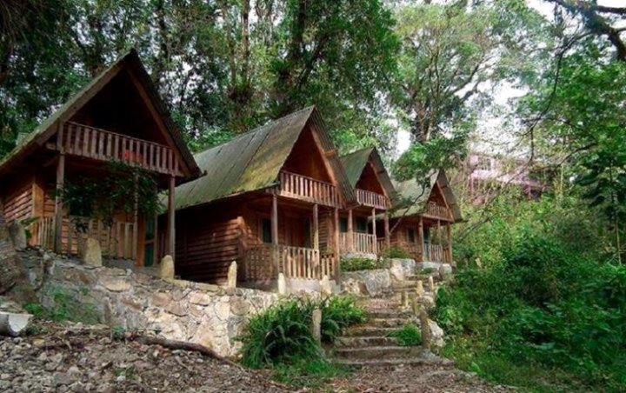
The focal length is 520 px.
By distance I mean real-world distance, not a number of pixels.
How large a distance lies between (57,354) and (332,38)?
18580 millimetres

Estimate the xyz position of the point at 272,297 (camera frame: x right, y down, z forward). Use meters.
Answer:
(-1.02, 2.56, 13.00)

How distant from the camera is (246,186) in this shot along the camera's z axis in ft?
53.2

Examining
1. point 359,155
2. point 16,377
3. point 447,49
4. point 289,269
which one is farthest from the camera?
point 447,49

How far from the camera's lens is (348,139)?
29.4m

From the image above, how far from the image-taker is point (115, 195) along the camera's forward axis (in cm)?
1137

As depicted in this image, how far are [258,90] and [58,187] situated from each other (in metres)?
15.8

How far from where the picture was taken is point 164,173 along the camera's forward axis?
543 inches

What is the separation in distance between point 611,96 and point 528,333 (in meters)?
5.55

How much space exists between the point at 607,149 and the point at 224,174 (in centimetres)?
1396

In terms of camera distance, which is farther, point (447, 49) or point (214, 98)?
point (447, 49)

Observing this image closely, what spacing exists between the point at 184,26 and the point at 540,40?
2203 cm

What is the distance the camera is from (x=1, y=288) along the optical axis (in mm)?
7875

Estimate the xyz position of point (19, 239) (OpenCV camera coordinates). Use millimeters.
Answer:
(-5454, 800, 9578)

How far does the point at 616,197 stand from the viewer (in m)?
5.83

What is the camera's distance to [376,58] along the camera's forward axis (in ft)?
71.6

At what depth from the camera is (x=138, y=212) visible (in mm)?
13141

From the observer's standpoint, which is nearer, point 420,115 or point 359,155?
point 359,155

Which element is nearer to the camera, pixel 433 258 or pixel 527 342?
pixel 527 342

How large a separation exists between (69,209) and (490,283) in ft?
39.4

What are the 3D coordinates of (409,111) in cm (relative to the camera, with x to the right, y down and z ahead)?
(742, -655, 3981)

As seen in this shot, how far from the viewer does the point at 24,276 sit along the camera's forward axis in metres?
8.29

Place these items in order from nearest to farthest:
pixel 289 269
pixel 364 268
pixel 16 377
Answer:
1. pixel 16 377
2. pixel 289 269
3. pixel 364 268
